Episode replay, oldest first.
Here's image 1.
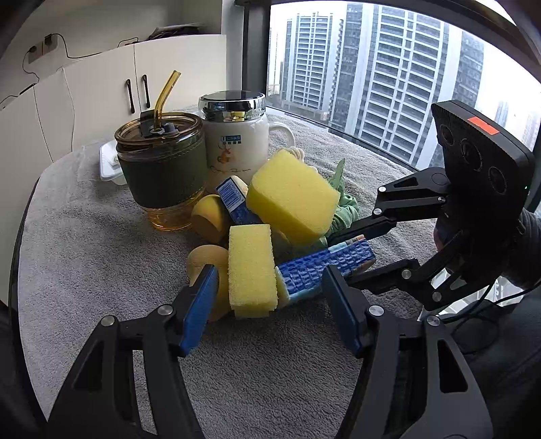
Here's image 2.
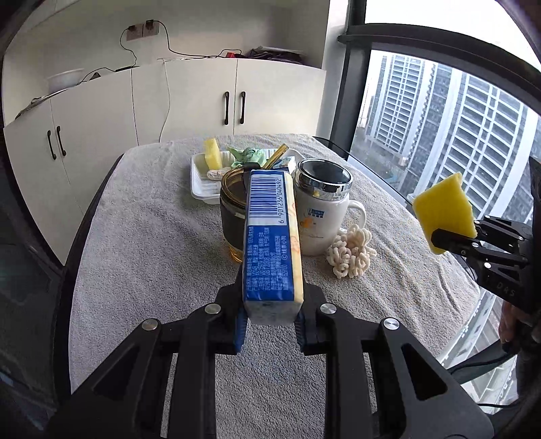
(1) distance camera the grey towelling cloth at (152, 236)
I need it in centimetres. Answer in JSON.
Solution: {"result_cm": 29.3}
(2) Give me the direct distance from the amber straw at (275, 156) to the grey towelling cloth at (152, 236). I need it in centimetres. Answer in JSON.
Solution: {"result_cm": 22.8}
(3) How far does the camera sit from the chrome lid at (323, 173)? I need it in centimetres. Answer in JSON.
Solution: {"result_cm": 24.8}
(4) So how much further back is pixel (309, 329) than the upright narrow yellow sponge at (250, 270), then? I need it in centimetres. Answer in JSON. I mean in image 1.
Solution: {"result_cm": 3.2}
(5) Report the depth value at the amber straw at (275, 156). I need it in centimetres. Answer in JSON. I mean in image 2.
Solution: {"result_cm": 21.3}
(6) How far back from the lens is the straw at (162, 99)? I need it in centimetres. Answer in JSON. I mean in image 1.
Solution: {"result_cm": 14.9}
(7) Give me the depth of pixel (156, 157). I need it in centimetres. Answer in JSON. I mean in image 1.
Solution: {"result_cm": 14.2}
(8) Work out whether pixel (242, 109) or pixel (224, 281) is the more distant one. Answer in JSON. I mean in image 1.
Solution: {"result": "pixel (242, 109)"}
